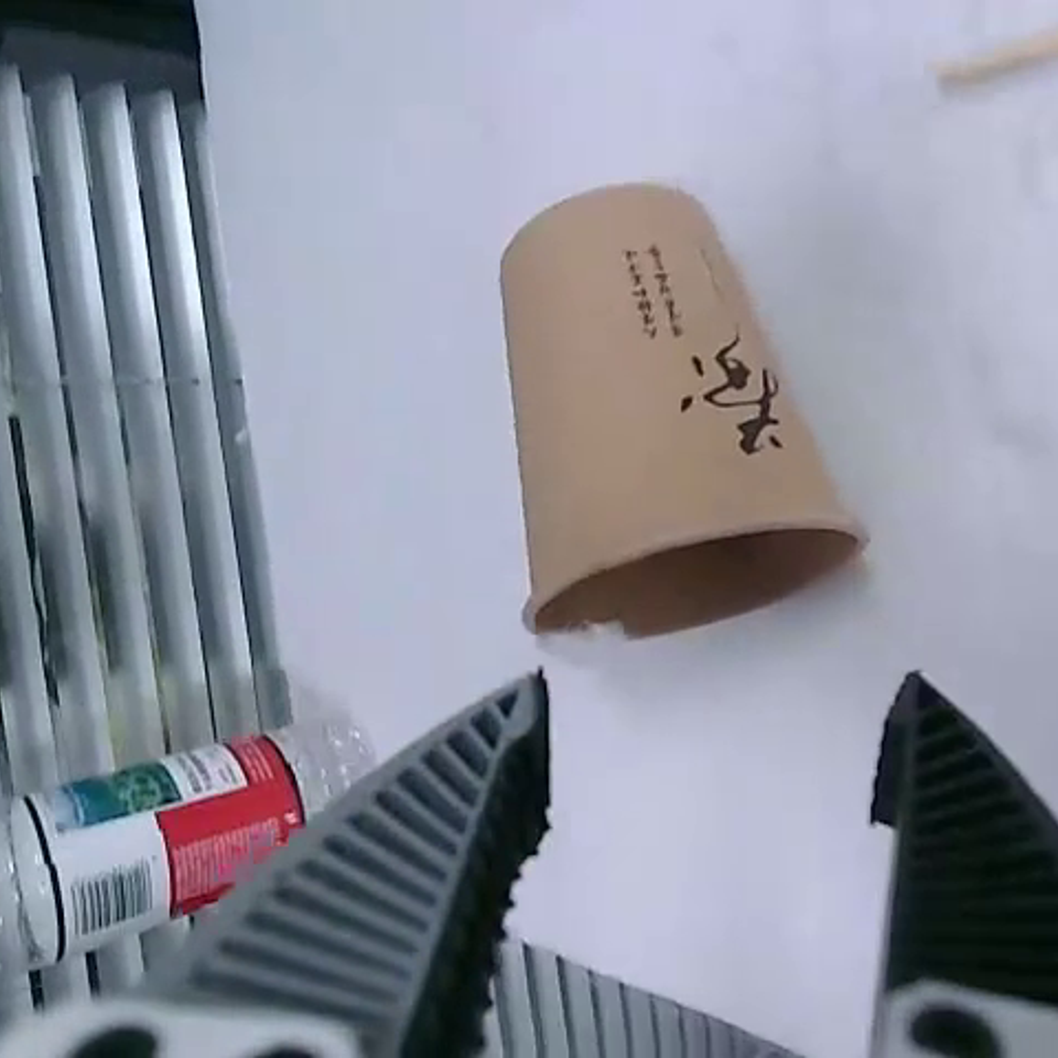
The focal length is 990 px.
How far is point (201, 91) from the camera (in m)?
0.512
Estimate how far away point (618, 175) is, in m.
0.277
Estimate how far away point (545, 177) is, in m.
0.302
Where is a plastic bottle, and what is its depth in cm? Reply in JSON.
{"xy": [20, 887], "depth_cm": 36.5}
